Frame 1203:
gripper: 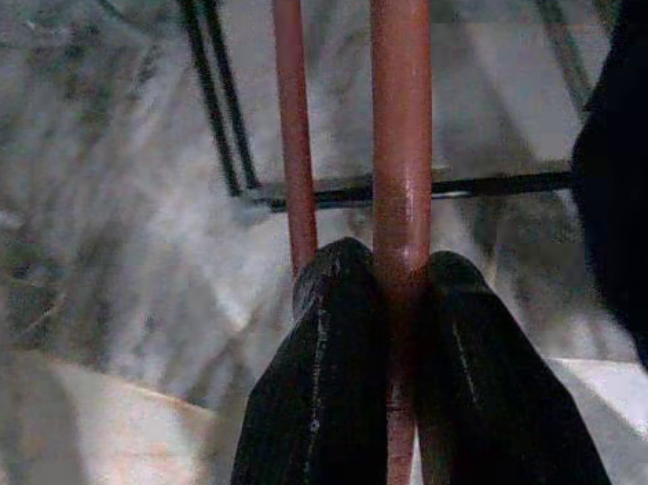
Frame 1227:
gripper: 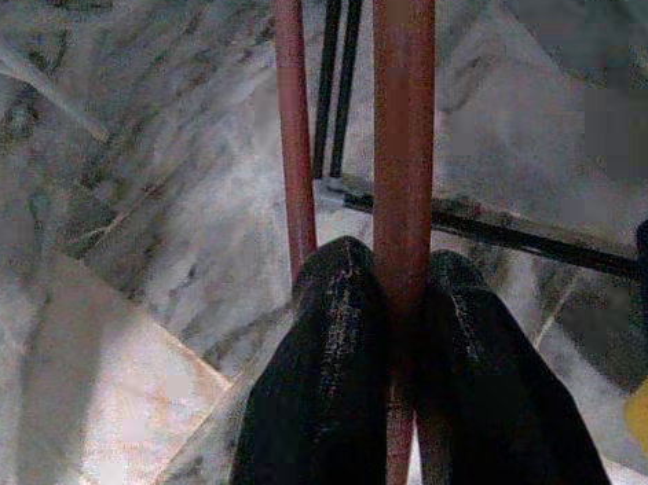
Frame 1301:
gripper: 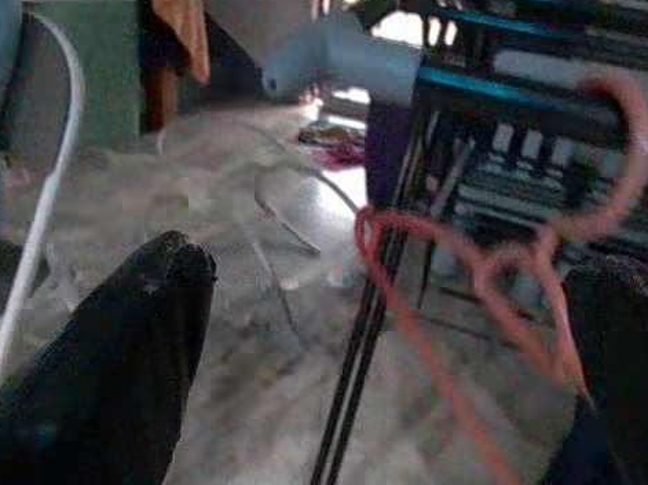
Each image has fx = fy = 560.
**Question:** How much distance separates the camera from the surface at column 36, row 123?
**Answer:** 703 millimeters

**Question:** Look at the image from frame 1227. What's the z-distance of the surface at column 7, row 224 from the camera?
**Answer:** 851 millimeters

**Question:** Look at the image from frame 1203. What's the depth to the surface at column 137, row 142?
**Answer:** 925 millimeters

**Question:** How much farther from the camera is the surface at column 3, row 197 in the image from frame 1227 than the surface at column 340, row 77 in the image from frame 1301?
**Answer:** 645 millimeters

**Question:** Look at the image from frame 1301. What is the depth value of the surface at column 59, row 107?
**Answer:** 686 millimeters

